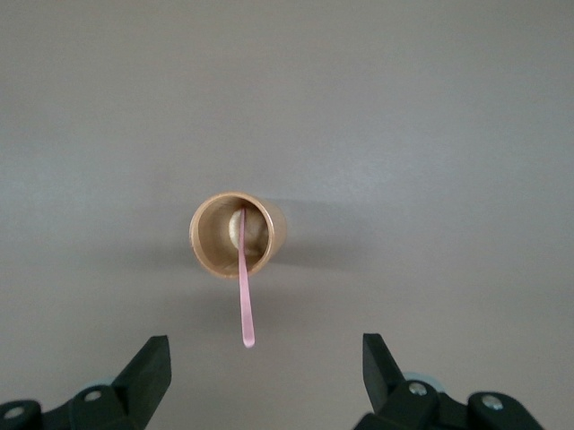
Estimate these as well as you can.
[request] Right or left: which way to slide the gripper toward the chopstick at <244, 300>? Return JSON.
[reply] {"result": "left"}
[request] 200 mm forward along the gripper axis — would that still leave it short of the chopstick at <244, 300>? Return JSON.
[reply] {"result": false}
